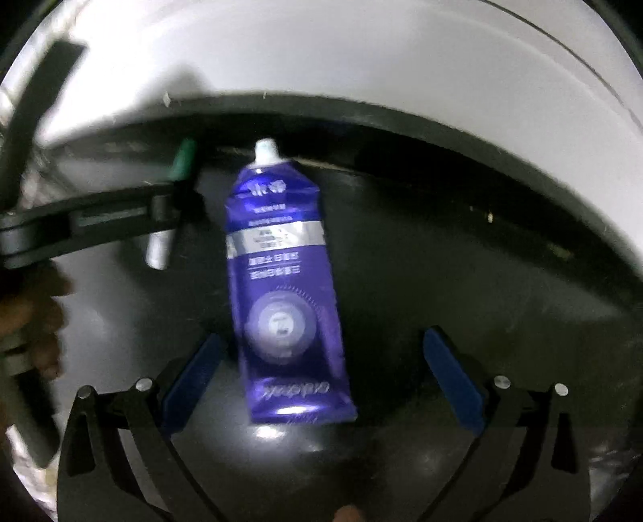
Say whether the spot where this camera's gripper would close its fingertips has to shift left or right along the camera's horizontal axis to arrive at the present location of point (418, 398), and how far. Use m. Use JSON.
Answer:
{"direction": "right", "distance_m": 0.046}

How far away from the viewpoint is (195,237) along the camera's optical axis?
134mm

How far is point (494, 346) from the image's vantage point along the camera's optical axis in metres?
0.103

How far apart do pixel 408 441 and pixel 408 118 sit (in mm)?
162

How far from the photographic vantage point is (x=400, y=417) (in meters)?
0.099

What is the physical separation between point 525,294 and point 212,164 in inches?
8.64

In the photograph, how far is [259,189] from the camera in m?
0.113

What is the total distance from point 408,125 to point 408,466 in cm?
17.4

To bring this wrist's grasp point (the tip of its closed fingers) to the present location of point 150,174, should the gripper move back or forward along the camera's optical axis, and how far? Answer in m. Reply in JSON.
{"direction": "forward", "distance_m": 0.026}

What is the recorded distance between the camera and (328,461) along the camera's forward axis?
0.094m

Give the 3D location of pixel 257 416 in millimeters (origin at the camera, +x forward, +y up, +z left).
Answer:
(95, -70, 30)

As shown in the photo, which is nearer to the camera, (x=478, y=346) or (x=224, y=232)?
(x=478, y=346)

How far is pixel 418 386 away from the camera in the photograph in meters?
0.102

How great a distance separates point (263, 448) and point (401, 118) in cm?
18.2

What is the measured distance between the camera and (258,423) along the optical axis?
101mm

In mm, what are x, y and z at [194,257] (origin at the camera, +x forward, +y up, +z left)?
(130, 4, 75)

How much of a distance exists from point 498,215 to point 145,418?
189 millimetres

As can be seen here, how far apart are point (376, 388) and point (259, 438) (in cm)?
6.5

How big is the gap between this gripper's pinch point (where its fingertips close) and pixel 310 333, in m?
0.028

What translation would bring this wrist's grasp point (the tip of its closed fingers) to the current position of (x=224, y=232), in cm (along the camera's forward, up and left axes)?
(0.4, 5.5, 5.7)

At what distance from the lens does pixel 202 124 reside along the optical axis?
12.8 cm

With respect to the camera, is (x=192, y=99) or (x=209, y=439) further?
(x=192, y=99)

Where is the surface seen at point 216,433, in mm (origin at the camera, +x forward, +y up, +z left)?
(101, -92, 57)

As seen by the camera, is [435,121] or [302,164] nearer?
[435,121]

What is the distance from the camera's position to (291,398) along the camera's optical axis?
9.5 cm
